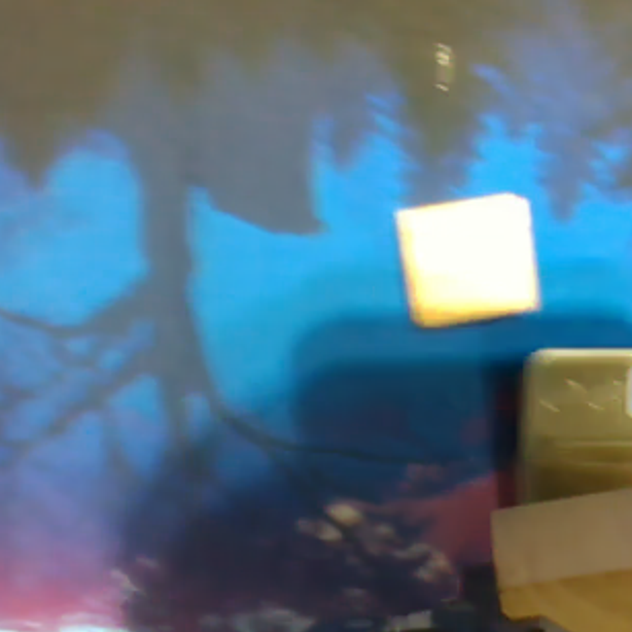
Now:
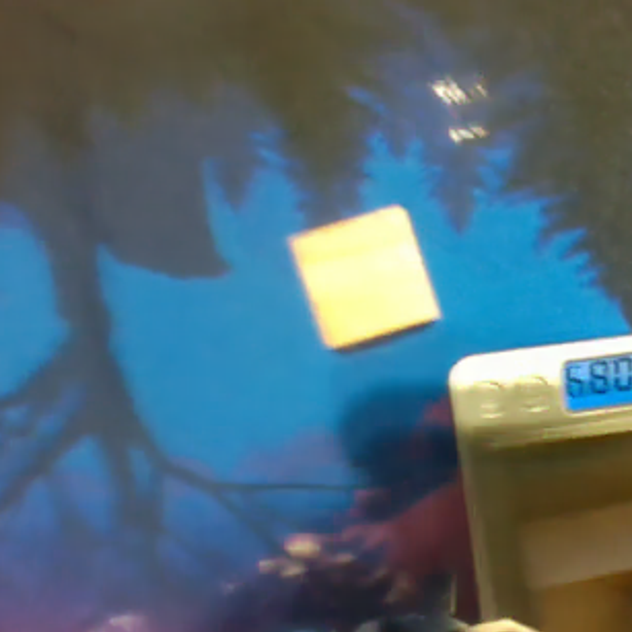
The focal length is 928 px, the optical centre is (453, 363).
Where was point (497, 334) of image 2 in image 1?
[579, 330]
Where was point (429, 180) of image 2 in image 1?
[540, 167]
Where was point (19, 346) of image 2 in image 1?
[93, 277]
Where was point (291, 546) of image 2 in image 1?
[333, 510]
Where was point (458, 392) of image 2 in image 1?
[530, 383]
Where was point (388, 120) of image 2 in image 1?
[504, 97]
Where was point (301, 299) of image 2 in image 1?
[388, 268]
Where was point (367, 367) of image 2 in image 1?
[444, 345]
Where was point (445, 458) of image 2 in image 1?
[504, 445]
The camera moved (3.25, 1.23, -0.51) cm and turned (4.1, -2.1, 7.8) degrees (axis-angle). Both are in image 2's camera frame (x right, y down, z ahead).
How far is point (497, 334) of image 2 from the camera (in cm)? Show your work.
Match in image 1: (579, 330)
Lens distortion: small
Without the rotation = (579, 330) rotated by (-4.1, 2.1, -7.8) degrees = (612, 377)
Parallax in x = 612 − 497 = 115 px
Pixels from centre = 612 − 453 = 159 px
Depth = (focal length × move right − pixels from centre × move ahead) ÷ parallax = (928 × 3.25 − 159 × (-0.51)) ÷ 115 = (3016 − (-81.09)) ÷ 115 = 3097.09 ÷ 115 = 26.9 cm
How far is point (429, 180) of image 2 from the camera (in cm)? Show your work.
Match in image 1: (540, 167)
Lens distortion: small
Without the rotation = (540, 167) rotated by (-4.1, 2.1, -7.8) degrees = (550, 223)
Parallax in x = 550 − 429 = 121 px
Pixels from centre = 550 − 453 = 97 px
Depth = (focal length × move right − pixels from centre × move ahead) ÷ parallax = (928 × 3.25 − 97 × (-0.51)) ÷ 121 = (3016 − (-49.47)) ÷ 121 = 3065.47 ÷ 121 = 25.3 cm
